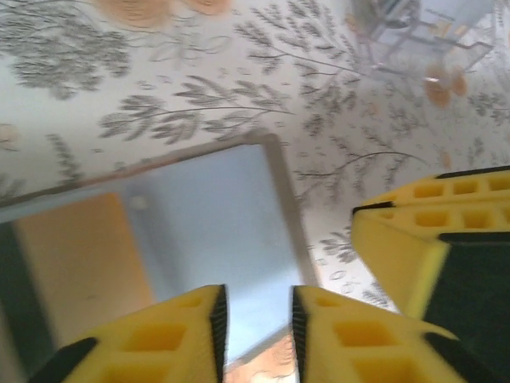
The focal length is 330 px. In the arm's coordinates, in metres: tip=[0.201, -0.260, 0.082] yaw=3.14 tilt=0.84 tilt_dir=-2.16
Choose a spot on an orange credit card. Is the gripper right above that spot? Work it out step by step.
Orange credit card: at (81, 255)
Spot straight below the gripper: (186, 284)
Error right in the picture ≈ -0.042 m
Error up in the picture ≈ 0.013 m
Picture right, in the arm's axes = (cos(yaw), sin(yaw)) = (cos(3.14), sin(3.14)) = (-1.000, 0.002)
Picture up, in the arm's axes = (-sin(yaw), cos(yaw)) = (-0.002, -1.000)
Move = error right × picture right + error up × picture up = -0.042 × (-1.000, 0.002) + 0.013 × (-0.002, -1.000) = (0.042, -0.013) m
Target = tip + move = (0.201, -0.260) + (0.042, -0.013) = (0.243, -0.273) m
Distance to move = √(0.042² + (-0.013)²) = 0.044 m
Lined up (within 0.02 m)? 0.044 ≥ 0.02, so no
